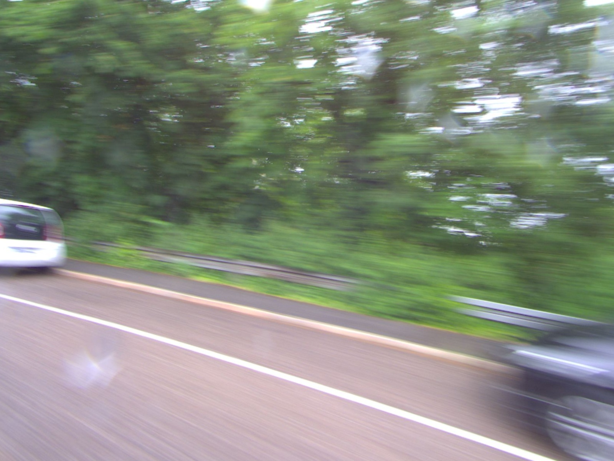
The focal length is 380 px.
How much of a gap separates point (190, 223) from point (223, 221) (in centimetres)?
137

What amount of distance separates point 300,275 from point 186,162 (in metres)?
5.80

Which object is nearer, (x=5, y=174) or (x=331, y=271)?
(x=331, y=271)

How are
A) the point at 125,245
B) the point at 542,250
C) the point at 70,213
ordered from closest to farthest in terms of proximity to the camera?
the point at 542,250 < the point at 125,245 < the point at 70,213

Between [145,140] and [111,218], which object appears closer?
[111,218]

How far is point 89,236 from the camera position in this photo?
10.9 m

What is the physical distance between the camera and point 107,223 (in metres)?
11.2

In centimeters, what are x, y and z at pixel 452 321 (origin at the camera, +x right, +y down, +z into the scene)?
(256, 155, 654)

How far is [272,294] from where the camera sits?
8.06 m

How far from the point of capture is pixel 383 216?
34.6 ft

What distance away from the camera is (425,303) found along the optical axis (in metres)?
6.70

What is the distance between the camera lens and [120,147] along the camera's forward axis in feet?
40.0

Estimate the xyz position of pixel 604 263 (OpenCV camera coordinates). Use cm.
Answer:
(552, 59, 681)

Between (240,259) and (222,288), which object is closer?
(222,288)

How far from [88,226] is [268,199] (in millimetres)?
5322

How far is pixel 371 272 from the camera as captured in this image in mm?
7867

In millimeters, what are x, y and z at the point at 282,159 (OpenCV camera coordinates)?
(-787, -2209, 12420)

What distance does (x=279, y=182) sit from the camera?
562 inches

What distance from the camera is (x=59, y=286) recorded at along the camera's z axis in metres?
7.24

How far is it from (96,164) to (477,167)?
38.3 ft

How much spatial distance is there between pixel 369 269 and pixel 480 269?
85.0 inches

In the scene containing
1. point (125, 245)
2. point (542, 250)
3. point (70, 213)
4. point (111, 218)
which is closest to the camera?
point (542, 250)

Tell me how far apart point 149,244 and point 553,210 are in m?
9.85
